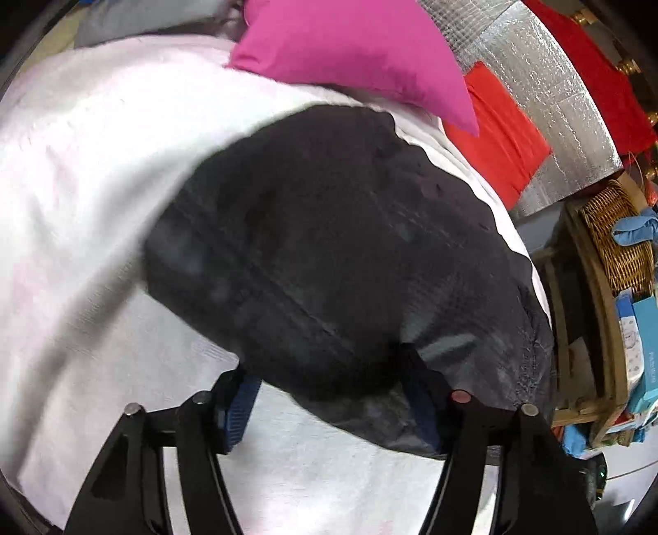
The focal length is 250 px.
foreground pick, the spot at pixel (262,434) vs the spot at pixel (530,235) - The spot at pixel (262,434)
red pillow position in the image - (501,132)
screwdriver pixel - Not in frame
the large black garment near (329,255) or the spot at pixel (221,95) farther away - The spot at pixel (221,95)
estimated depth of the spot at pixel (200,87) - 6.2 inches
